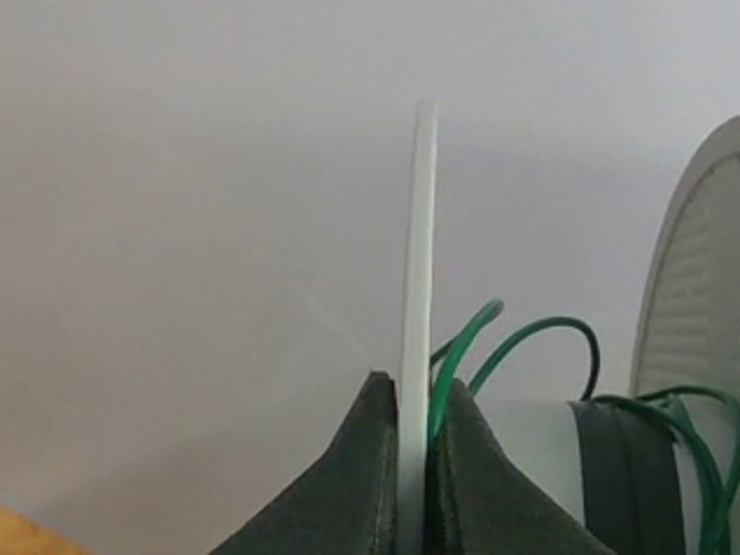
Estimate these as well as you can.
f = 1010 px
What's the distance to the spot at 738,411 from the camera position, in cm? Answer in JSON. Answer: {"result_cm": 18.0}
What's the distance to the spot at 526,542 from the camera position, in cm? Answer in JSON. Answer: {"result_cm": 8.8}
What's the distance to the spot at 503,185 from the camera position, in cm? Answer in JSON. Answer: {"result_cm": 52.8}
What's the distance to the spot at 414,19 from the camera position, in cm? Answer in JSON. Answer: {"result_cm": 44.6}
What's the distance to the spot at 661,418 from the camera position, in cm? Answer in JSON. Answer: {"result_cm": 18.9}
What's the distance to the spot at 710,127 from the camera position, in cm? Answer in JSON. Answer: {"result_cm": 53.1}
